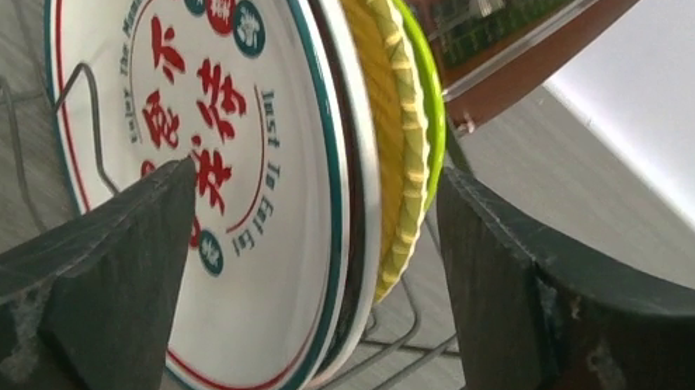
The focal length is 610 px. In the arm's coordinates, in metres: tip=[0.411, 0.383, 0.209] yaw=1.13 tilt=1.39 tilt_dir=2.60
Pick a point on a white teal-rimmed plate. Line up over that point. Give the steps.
White teal-rimmed plate: pixel (190, 124)
Going straight down, the gripper lands at: (123, 300)
Gap right in the picture ~ -0.010 m (measured in the arm's xy plane; from this camera angle, the point appears right of the landing spot)
Gap up in the picture ~ 0.044 m
Picture right, in the arm's axes = (cos(yaw), sin(yaw)) = (cos(1.13), sin(1.13)) = (0.427, 0.904)
Picture up, in the arm's axes = (-sin(yaw), cos(yaw)) = (-0.904, 0.427)
Move = gap right * picture right + gap up * picture up = -0.010 * (0.427, 0.904) + 0.044 * (-0.904, 0.427) = (-0.044, 0.010) m
Target = tip + move = (0.411, 0.383) + (-0.044, 0.010) = (0.367, 0.393) m
Distance to move = sqrt((-0.044)**2 + 0.010**2) = 0.045 m
Lined up to begin with (within 0.02 m)? 0.045 >= 0.02, so no
